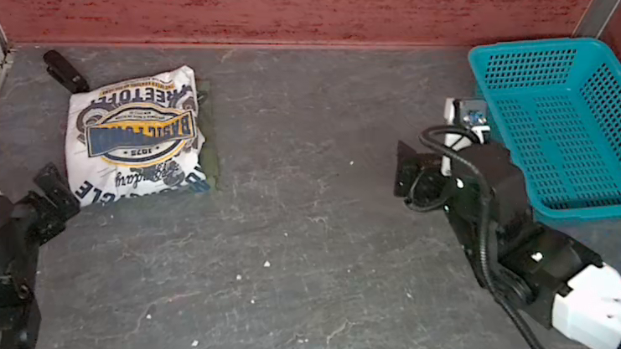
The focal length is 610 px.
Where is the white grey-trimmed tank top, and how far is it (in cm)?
(127, 136), 99.5 cm
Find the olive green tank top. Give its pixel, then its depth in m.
(203, 89), 1.132 m
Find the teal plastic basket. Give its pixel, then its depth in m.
(566, 113), 1.142 m
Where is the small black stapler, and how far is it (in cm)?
(57, 67), 116.3 cm
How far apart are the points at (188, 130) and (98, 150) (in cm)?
14.9
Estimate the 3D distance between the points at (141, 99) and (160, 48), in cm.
21.5
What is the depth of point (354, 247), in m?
0.965
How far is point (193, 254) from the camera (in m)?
0.954
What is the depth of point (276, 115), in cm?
113.8
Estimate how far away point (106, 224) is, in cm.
98.4
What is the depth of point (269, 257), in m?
0.952
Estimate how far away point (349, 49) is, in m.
1.247
